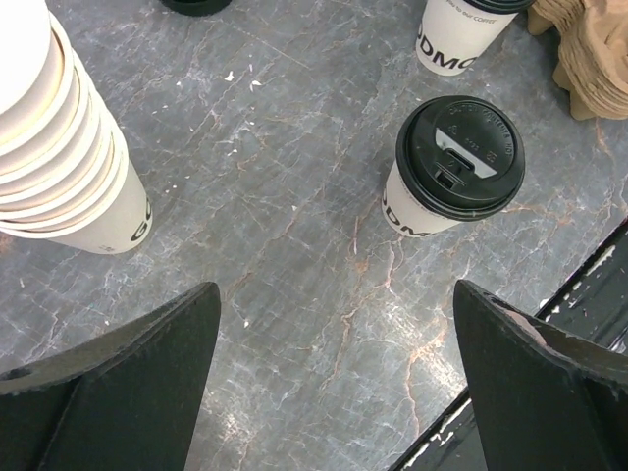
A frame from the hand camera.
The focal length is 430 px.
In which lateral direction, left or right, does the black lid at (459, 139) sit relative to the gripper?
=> right
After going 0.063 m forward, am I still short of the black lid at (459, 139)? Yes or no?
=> yes
